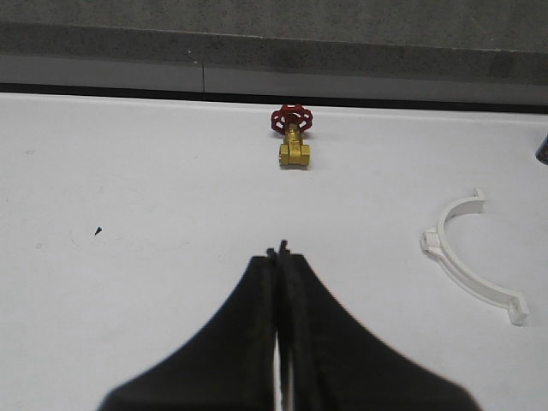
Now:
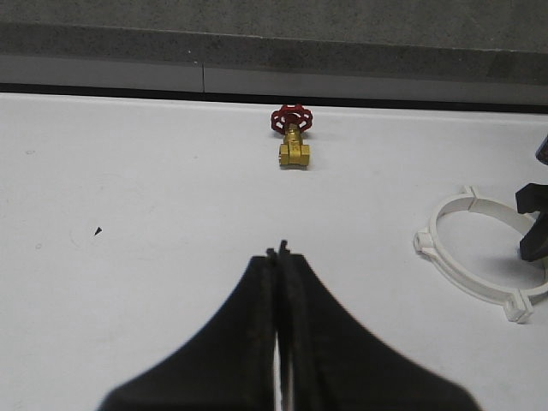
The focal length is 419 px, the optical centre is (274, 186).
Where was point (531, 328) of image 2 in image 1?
[531, 330]
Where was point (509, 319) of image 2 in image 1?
[513, 323]
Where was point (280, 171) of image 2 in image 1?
[280, 171]
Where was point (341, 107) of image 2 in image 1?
[341, 107]
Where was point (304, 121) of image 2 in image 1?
[304, 121]
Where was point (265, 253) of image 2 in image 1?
[264, 253]
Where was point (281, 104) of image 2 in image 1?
[281, 104]
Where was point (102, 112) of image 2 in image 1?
[102, 112]
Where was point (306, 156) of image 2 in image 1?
[307, 156]
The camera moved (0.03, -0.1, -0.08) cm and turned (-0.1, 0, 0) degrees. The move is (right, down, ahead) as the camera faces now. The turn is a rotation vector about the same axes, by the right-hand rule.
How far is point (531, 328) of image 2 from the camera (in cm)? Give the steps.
Same point in image 1: (531, 330)
Lens distortion: small
Corrected for the turn = (531, 330) rotated by (0.1, 0, 0) degrees = (531, 329)
Shift in y = 329 - 328 = 1 px, too small to triangulate
Depth by eye ≈ 36.7 cm
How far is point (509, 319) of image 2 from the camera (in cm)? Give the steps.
Same point in image 1: (513, 323)
Lens distortion: small
Corrected for the turn = (513, 323) rotated by (0.1, 0, 0) degrees = (513, 322)
Shift in x = 513 - 509 = 4 px, too small to triangulate
Depth by eye ≈ 37.1 cm
